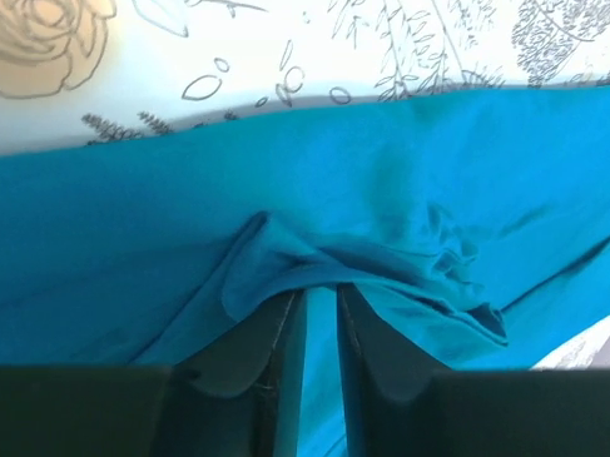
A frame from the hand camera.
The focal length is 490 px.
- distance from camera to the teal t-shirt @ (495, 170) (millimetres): 191
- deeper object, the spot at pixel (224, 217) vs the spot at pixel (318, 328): spot at pixel (318, 328)
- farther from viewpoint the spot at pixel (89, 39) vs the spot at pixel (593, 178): spot at pixel (593, 178)
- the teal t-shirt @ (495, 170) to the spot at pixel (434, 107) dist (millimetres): 60
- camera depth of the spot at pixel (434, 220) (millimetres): 171
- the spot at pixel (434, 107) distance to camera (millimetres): 145
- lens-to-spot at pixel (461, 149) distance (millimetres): 166
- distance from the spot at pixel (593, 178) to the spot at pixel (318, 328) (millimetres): 202
